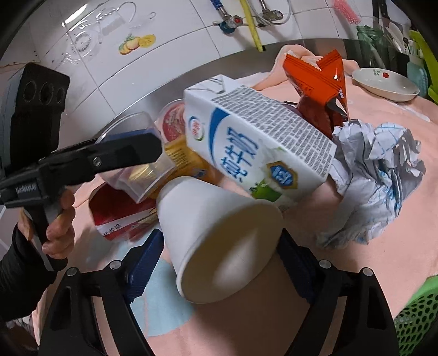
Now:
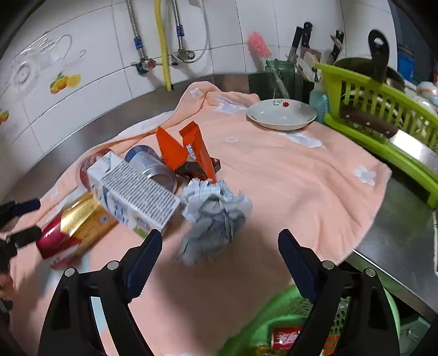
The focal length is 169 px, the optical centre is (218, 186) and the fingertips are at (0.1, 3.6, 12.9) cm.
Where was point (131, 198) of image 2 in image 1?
[270, 128]
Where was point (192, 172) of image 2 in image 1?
[337, 116]
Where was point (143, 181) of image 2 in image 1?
[282, 111]
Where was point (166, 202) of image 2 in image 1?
[320, 144]
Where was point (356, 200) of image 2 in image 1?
out of view
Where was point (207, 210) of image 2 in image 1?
[388, 160]
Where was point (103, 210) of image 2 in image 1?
[199, 160]
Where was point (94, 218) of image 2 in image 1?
[182, 172]
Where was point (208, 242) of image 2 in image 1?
[377, 210]
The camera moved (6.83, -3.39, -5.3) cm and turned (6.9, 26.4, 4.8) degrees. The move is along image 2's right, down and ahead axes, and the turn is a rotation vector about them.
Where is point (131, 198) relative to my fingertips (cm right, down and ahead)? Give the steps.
Same point in image 1: (270, 128)
Lens distortion: too large to triangulate
Estimated depth ≈ 14.9 cm
Right of the camera ≈ -8.4 cm
Down from the camera ≈ 1.2 cm
Offset = (right, down, depth) - fingertips = (-8.4, 1.2, 14.9) - (0.1, 3.6, 12.9) = (-8.5, -2.4, 2.0) cm
If I closed now, would that point be between the fingertips? no
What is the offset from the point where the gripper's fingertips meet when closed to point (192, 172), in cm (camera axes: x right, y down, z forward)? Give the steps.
Same point in image 1: (337, 116)
Lens distortion: too large to triangulate
Estimated depth ≈ 19.9 cm
Right of the camera = (x - centre x) · depth / focal length = (192 - 218) · 19.9 / 169 = -3.1 cm
Down from the camera = (y - centre y) · depth / focal length = (172 - 186) · 19.9 / 169 = -1.6 cm
Offset = (right, down, depth) - fingertips = (-3.1, -1.6, 19.9) - (0.1, 3.6, 12.9) = (-3.2, -5.2, 7.0) cm
If I closed now, would that point be between the fingertips? no
